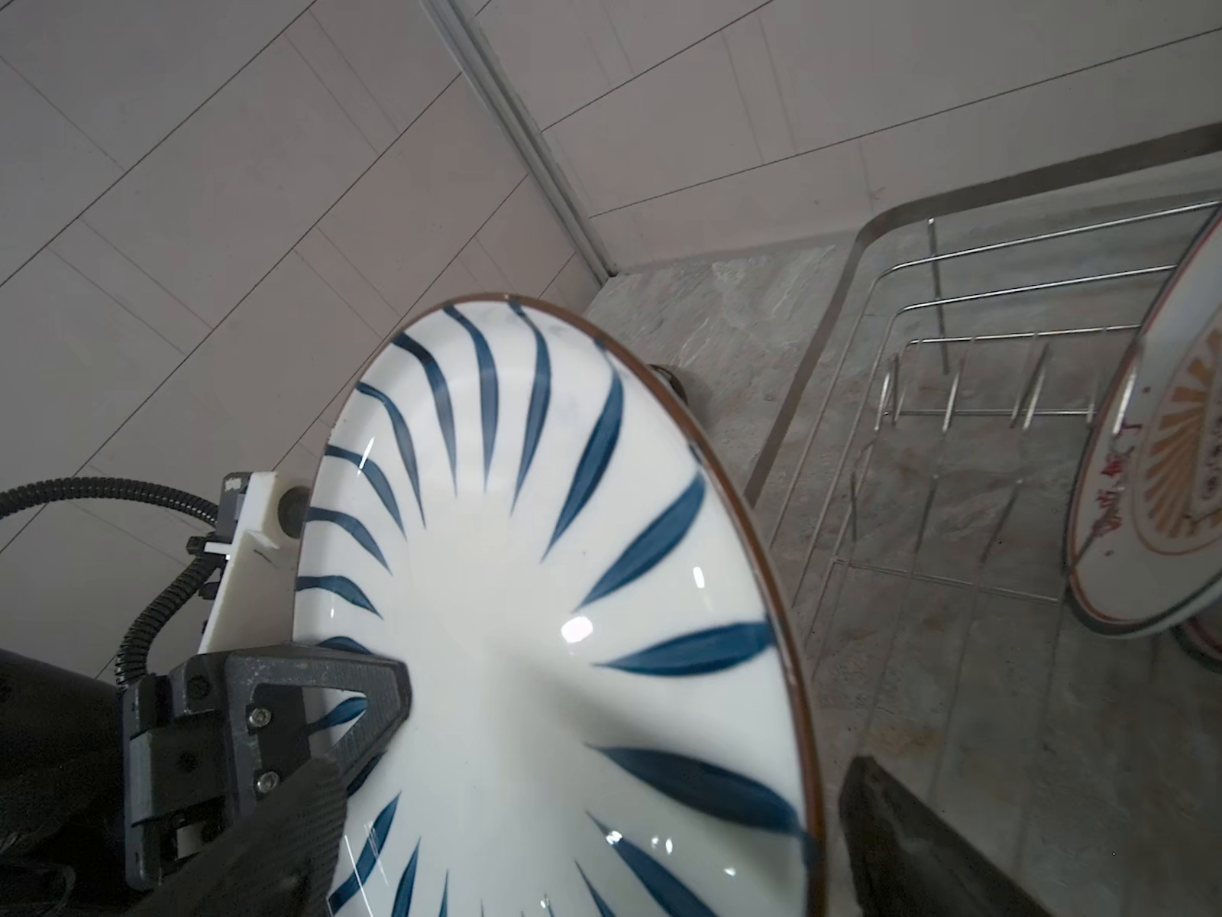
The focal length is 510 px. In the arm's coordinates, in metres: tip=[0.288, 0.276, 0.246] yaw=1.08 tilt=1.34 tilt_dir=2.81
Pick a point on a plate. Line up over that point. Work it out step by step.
Plate: at (531, 549)
Spot straight below the gripper: (639, 829)
Error right in the picture ≈ -0.008 m
Error up in the picture ≈ 0.053 m
Picture right, in the arm's axes = (cos(yaw), sin(yaw)) = (cos(1.08), sin(1.08)) = (0.471, 0.882)
Picture up, in the arm's axes = (-sin(yaw), cos(yaw)) = (-0.882, 0.471)
Move = error right * picture right + error up * picture up = -0.008 * (0.471, 0.882) + 0.053 * (-0.882, 0.471) = (-0.051, 0.018) m
Goal = tip + move = (0.288, 0.276) + (-0.051, 0.018) = (0.237, 0.294) m
Distance to move = sqrt((-0.051)^2 + 0.018^2) = 0.054 m
Lined up to begin with (within 0.02 m)? 0.054 >= 0.02, so no
